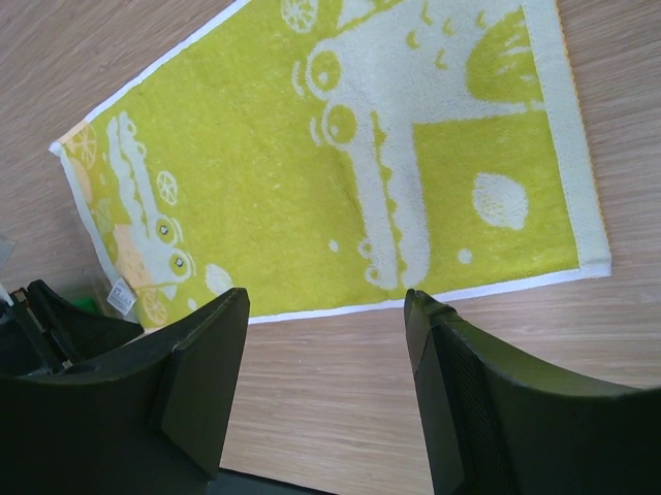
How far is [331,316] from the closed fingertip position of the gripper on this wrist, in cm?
18.7

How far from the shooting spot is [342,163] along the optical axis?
28.5 cm

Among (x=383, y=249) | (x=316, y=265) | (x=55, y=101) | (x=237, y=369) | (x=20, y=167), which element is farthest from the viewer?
(x=20, y=167)

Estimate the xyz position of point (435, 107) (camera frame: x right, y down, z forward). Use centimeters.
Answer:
(6.2, -8.4, 24.3)

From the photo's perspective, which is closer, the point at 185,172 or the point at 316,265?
the point at 316,265

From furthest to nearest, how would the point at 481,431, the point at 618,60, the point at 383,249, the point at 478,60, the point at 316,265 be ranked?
the point at 316,265
the point at 383,249
the point at 478,60
the point at 618,60
the point at 481,431

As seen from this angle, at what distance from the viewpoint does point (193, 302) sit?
413 mm

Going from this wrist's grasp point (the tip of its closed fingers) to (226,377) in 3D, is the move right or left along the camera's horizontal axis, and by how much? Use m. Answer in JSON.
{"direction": "left", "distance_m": 0.028}

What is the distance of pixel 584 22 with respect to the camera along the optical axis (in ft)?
0.66

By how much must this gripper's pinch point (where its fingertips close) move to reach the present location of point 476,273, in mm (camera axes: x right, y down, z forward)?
(96, -1, 112)

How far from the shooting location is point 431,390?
11.2cm

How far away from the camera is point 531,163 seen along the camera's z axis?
0.745 feet

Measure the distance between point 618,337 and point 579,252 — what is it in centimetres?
5.6

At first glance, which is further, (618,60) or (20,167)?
(20,167)

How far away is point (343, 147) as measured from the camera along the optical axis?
0.922 ft

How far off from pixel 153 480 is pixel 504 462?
0.07 m

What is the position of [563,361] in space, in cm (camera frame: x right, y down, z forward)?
(14.5, 7.2, 25.2)

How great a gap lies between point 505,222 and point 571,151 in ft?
0.17

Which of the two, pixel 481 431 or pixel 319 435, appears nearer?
pixel 481 431

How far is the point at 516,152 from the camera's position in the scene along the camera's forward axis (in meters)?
0.23

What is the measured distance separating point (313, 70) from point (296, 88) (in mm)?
18

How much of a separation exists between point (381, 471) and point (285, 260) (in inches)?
8.13

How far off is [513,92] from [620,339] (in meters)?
0.15

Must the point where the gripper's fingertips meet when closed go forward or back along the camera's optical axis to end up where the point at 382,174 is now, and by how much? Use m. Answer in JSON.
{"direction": "forward", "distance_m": 0.123}

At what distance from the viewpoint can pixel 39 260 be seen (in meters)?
0.55

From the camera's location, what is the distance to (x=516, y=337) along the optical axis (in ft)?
0.86

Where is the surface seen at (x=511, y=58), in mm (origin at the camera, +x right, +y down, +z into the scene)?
(97, -102, 217)
